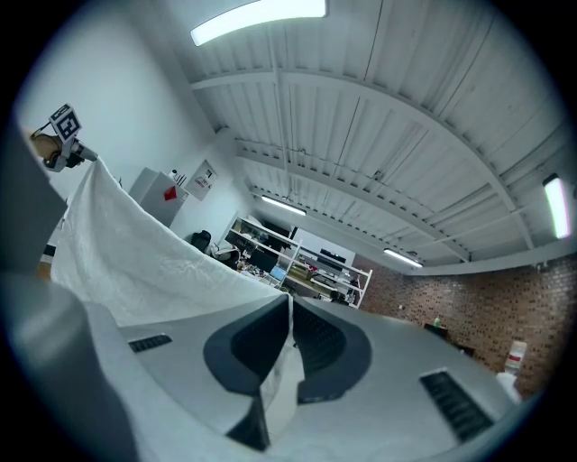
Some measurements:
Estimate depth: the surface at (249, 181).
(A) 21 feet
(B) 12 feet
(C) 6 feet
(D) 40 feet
B
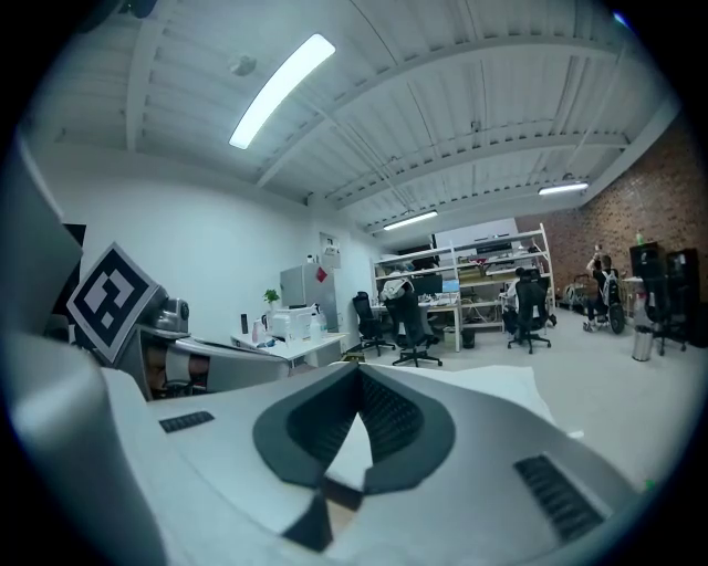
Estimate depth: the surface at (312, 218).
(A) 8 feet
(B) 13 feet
A
